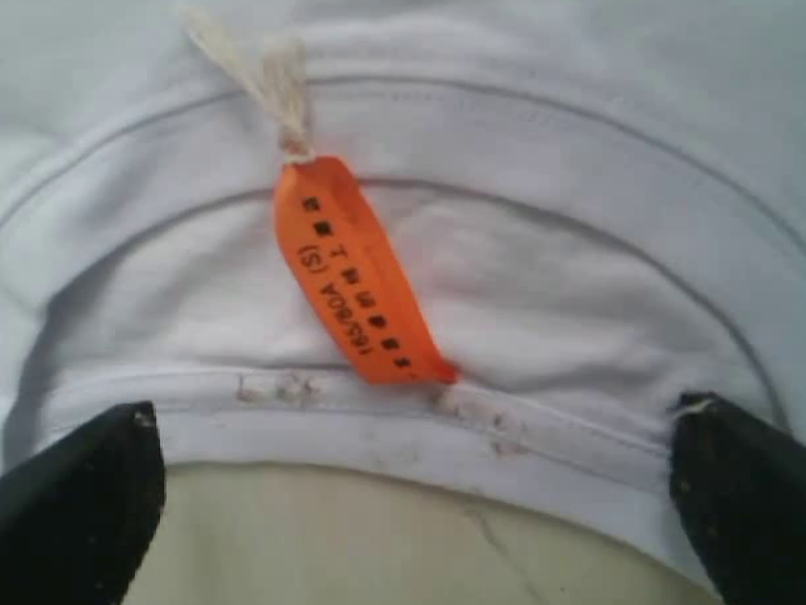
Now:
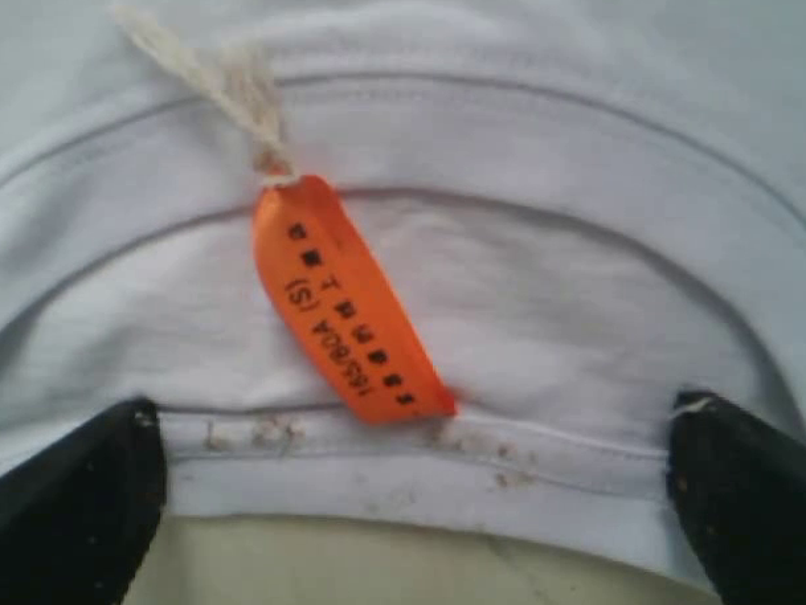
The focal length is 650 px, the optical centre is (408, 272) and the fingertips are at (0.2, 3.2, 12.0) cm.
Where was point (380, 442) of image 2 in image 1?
[386, 403]
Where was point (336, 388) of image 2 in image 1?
[341, 346]
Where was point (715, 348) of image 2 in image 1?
[710, 354]
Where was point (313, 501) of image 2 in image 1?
[325, 451]
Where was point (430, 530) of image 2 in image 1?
[431, 488]
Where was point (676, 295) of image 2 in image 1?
[672, 300]
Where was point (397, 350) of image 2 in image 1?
[398, 318]
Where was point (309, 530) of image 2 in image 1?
[322, 479]
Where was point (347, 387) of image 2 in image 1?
[350, 345]
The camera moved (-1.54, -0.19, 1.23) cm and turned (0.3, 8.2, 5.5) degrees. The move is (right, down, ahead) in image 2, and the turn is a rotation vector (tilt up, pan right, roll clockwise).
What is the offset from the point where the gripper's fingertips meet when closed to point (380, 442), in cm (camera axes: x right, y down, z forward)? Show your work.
Same point in image 1: (386, 403)
Lens distortion: small
With the camera's turn undone = (386, 403) rotated by (-0.3, -8.2, -5.5) degrees = (305, 414)
Disparity in x = 305 - 380 = -75 px
Pixels from centre = 305 - 408 = -103 px
Depth = (focal length * move right - pixels from centre * move ahead) / disparity = (650 * (-1.54) - (-103) * 1.23) / (-75) = (-1001 - (-126.69)) / (-75) = -874.31 / (-75) = 11.7 cm
Right of the camera = (x - centre x) * depth / focal length = (380 - 408) * 11.7 / 650 = -0.5 cm
Down from the camera = (y - centre y) * depth / focal length = (442 - 272) * 11.7 / 650 = 3.1 cm
From the fingertips = (right, down, depth) - fingertips = (-0.5, 3.1, 11.7) - (0.2, 3.2, 12.0) = (-0.7, -0.1, -0.3) cm
Would closing now pinch that exact spot? yes
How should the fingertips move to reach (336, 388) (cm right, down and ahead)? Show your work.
Same point in image 1: (341, 346)
Lens distortion: small
With the camera's turn undone = (341, 346) rotated by (-0.3, -8.2, -5.5) degrees = (253, 362)
Disparity in x = 253 - 336 = -83 px
Pixels from centre = 253 - 408 = -155 px
Depth = (focal length * move right - pixels from centre * move ahead) / disparity = (650 * (-1.54) - (-155) * 1.23) / (-83) = (-1001 - (-190.65)) / (-83) = -810.35 / (-83) = 9.8 cm
Right of the camera = (x - centre x) * depth / focal length = (336 - 408) * 9.8 / 650 = -1.1 cm
Down from the camera = (y - centre y) * depth / focal length = (388 - 272) * 9.8 / 650 = 1.7 cm
From the fingertips = (right, down, depth) - fingertips = (-1.1, 1.7, 9.8) - (0.2, 3.2, 12.0) = (-1.3, -1.5, -2.2) cm
Would closing now pinch that exact spot? no
